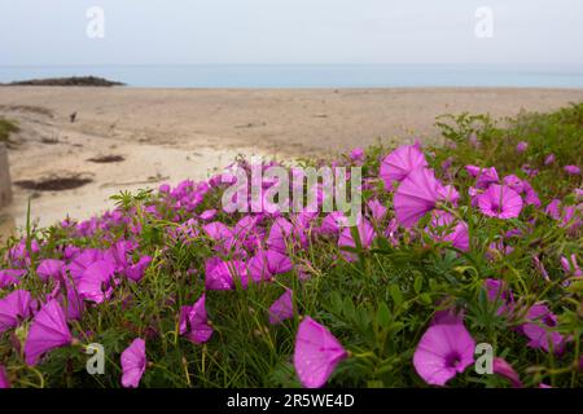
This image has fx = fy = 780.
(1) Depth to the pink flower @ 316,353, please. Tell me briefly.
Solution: Along the camera's viewing axis, the pink flower @ 316,353 is 47.1 centimeters out.
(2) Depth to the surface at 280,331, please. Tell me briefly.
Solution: Along the camera's viewing axis, the surface at 280,331 is 53.4 centimeters out.
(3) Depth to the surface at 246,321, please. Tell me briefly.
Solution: Along the camera's viewing axis, the surface at 246,321 is 53.1 centimeters out.
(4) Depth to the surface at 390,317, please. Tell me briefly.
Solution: Along the camera's viewing axis, the surface at 390,317 is 48.0 centimeters out.
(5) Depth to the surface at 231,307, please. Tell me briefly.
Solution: Along the camera's viewing axis, the surface at 231,307 is 55.1 centimeters out.
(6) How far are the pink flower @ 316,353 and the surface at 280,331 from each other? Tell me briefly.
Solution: The distance separating the pink flower @ 316,353 and the surface at 280,331 is roughly 6.7 centimeters.
